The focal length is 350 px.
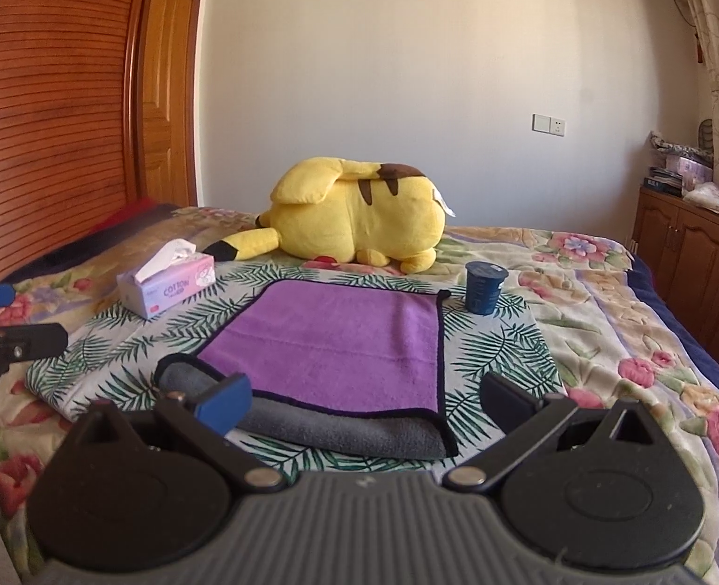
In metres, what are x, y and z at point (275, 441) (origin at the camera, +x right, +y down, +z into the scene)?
(-0.072, 0.125, 0.267)

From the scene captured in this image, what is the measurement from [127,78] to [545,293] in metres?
1.188

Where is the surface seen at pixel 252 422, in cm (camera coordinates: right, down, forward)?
(-9.2, 11.1, 27.3)

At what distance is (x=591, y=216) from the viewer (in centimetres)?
139.0

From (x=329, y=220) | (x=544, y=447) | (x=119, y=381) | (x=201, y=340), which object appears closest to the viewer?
(x=544, y=447)

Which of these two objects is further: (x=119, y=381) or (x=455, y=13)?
(x=455, y=13)

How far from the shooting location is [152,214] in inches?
33.55

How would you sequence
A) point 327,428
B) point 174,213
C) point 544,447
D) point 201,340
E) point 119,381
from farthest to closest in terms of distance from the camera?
point 174,213, point 201,340, point 119,381, point 327,428, point 544,447

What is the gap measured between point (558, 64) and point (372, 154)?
40.32 inches

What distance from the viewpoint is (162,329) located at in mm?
413

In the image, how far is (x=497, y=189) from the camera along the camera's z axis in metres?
1.475

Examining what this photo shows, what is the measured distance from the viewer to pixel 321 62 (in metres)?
1.400

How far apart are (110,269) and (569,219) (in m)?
1.773

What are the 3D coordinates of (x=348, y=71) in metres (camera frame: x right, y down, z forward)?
(-0.055, -1.042, 1.396)

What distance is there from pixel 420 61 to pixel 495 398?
1634 millimetres

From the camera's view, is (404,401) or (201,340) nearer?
(404,401)

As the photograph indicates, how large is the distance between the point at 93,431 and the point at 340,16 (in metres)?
1.821

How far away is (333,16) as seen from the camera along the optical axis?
1.282m

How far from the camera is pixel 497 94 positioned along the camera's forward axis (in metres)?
1.291

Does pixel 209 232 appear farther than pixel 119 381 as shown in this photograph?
Yes

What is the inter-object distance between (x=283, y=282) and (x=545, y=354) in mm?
407

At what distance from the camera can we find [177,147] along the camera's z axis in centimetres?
155.6

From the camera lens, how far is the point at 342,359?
0.374 m
